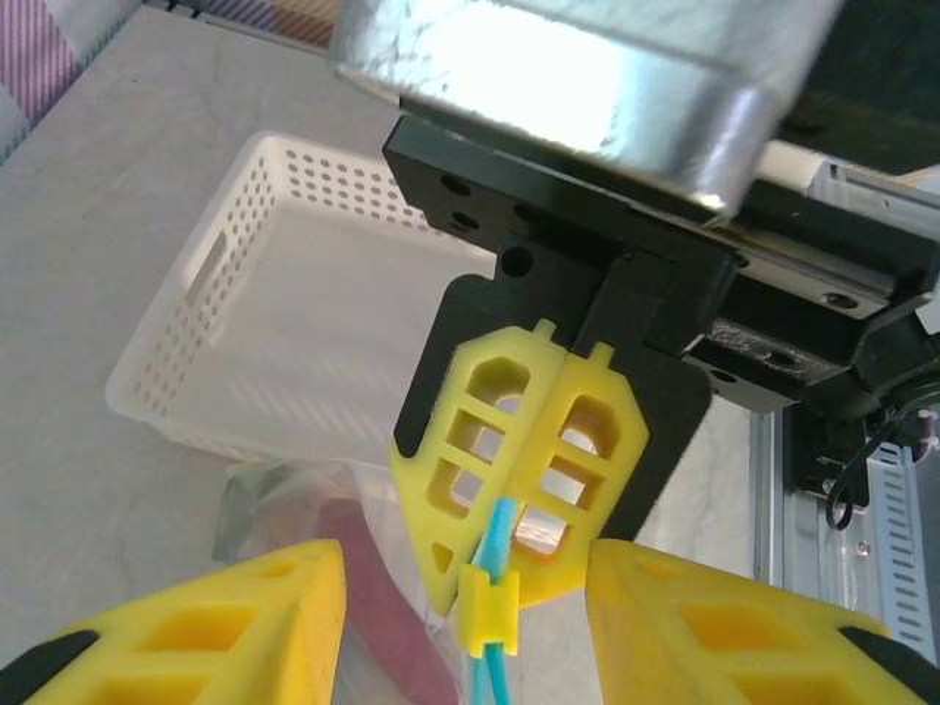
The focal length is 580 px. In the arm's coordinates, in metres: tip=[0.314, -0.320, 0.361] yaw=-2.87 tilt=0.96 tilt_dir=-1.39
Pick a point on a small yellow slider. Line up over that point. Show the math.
Small yellow slider: at (492, 610)
Spot straight below the gripper: (453, 588)
Error right in the image ≈ 0.007 m
Error up in the image ≈ -0.004 m
Image right, in the arm's axes = (cos(yaw), sin(yaw)) = (cos(-2.87), sin(-2.87)) = (-0.963, -0.268)
Image up, in the arm's axes = (-sin(yaw), cos(yaw)) = (0.268, -0.963)
Move = error right * image right + error up * image up = 0.007 * (-0.963, -0.268) + (-0.004) * (0.268, -0.963) = (-0.008, 0.002) m
New position = tip + move = (0.314, -0.320) + (-0.008, 0.002) = (0.306, -0.318) m
Length of the move = sqrt((-0.008)^2 + 0.002^2) = 0.008 m
Already lined up (within 0.02 m)? 0.008 < 0.02, so yes
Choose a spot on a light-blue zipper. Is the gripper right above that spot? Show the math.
Light-blue zipper: at (501, 541)
Spot straight below the gripper: (453, 588)
Error right in the image ≈ 0.008 m
Error up in the image ≈ 0.007 m
Image right, in the arm's axes = (cos(yaw), sin(yaw)) = (cos(-2.87), sin(-2.87)) = (-0.963, -0.268)
Image up, in the arm's axes = (-sin(yaw), cos(yaw)) = (0.268, -0.963)
Move = error right * image right + error up * image up = 0.008 * (-0.963, -0.268) + 0.007 * (0.268, -0.963) = (-0.006, -0.009) m
New position = tip + move = (0.314, -0.320) + (-0.006, -0.009) = (0.308, -0.329) m
Length of the move = sqrt((-0.006)^2 + (-0.009)^2) = 0.011 m
Lined up (within 0.02 m)? 0.011 < 0.02, so yes
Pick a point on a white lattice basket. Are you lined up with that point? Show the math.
White lattice basket: at (294, 316)
Spot straight below the gripper: (453, 588)
Error right in the image ≈ -0.102 m
Error up in the image ≈ 0.246 m
Image right, in the arm's axes = (cos(yaw), sin(yaw)) = (cos(-2.87), sin(-2.87)) = (-0.963, -0.268)
Image up, in the arm's axes = (-sin(yaw), cos(yaw)) = (0.268, -0.963)
Move = error right * image right + error up * image up = -0.102 * (-0.963, -0.268) + 0.246 * (0.268, -0.963) = (0.164, -0.210) m
New position = tip + move = (0.314, -0.320) + (0.164, -0.210) = (0.478, -0.530) m
Length of the move = sqrt(0.164^2 + (-0.210)^2) = 0.266 m
Lined up (within 0.02 m)? 0.266 >= 0.02, so no
